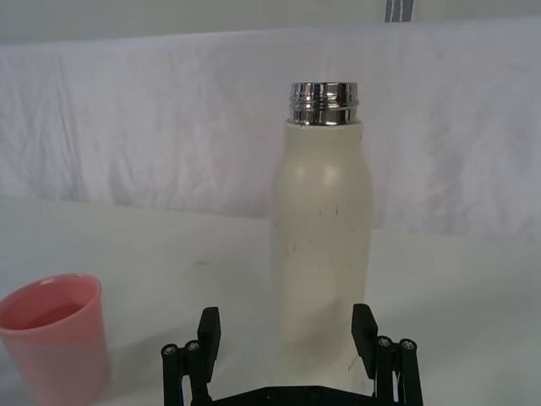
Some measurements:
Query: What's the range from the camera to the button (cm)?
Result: I can't spot any button.
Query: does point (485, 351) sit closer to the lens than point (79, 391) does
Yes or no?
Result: no
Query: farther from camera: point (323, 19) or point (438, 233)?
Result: point (323, 19)
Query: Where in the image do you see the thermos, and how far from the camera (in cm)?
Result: (322, 228), 18.9 centimeters
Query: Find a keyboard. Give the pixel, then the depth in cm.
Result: I don't see any keyboard in this image.
